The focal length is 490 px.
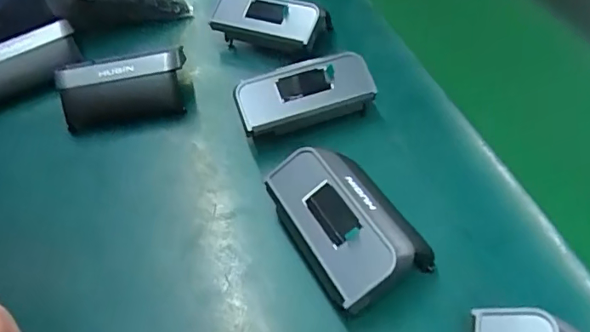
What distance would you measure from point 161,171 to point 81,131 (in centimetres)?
6.5

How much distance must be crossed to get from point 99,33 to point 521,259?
11.63 inches

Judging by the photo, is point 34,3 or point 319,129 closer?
point 319,129

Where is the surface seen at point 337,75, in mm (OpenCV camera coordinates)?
(23, -49, 265)

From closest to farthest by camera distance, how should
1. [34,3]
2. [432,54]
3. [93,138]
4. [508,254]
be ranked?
[508,254] < [93,138] < [34,3] < [432,54]

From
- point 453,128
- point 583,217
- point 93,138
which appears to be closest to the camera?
point 453,128

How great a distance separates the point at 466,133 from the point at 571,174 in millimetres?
932

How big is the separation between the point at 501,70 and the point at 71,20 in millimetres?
709

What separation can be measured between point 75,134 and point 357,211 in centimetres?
18.6

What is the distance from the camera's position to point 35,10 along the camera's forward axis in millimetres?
335

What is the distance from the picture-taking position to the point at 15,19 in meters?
0.336

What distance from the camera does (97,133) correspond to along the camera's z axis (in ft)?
0.948

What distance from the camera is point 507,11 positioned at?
27.74 inches

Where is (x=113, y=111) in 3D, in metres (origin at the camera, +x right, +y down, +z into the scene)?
(-0.107, -0.032, 0.289)

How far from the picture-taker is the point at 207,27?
33.8 centimetres

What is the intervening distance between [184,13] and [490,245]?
268mm

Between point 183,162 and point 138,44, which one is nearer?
point 183,162

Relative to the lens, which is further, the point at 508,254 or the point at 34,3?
the point at 34,3

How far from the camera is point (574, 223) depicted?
109.4 centimetres

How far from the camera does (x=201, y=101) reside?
11.80 inches

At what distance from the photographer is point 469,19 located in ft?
2.259

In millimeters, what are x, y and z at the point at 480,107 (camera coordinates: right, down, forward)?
(349, -109, 921)

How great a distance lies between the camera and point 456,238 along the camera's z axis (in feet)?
0.722
